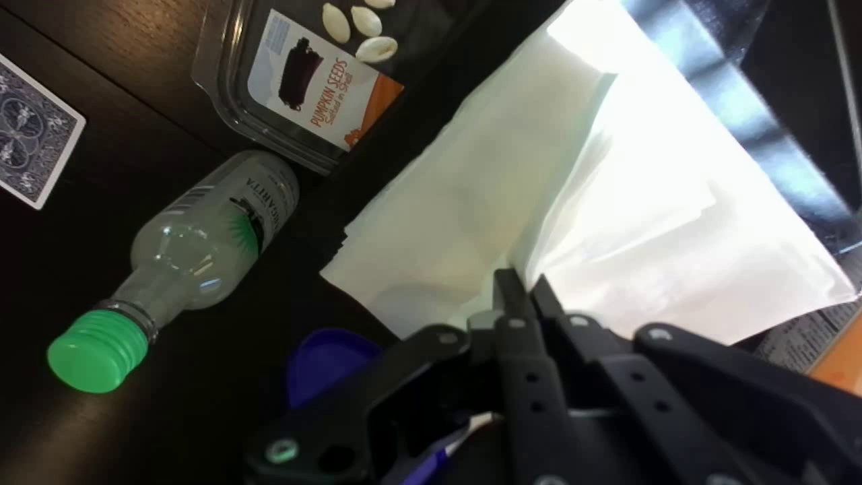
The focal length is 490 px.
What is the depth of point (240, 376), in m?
0.38
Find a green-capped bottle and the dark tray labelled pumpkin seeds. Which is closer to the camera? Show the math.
Green-capped bottle: pixel (208, 222), depth ≈ 22.0 cm
Dark tray labelled pumpkin seeds: pixel (324, 81), depth ≈ 26.9 cm
Compare the depths: 22.0 < 26.9
Closer to the camera: green-capped bottle
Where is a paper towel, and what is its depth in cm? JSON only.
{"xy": [673, 270], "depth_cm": 19.4}
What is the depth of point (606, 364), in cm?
10.2
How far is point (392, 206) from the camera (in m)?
0.20
